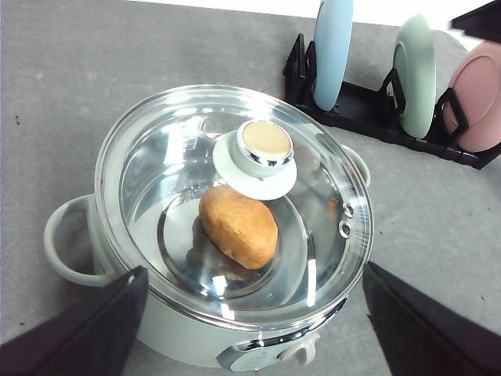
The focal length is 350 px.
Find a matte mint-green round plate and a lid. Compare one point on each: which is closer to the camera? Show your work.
Matte mint-green round plate: pixel (415, 52), depth ≈ 54.3 cm
Lid: pixel (155, 168), depth ≈ 35.9 cm
Depths: 35.9 < 54.3
Closer: lid
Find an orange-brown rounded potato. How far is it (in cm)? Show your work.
Position in the image: (239, 223)
Opposite edges: (200, 199), (275, 249)
Size in the image = √((275 - 200)² + (249 - 199)²) = 90 px
Real size ≈ 9.0 cm
Distance = focal length · real size / size in the image = 350 · 9.0 / 90 = 35.0 cm
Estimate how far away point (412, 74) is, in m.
0.562
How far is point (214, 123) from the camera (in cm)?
38.2
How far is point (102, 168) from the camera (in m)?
0.279
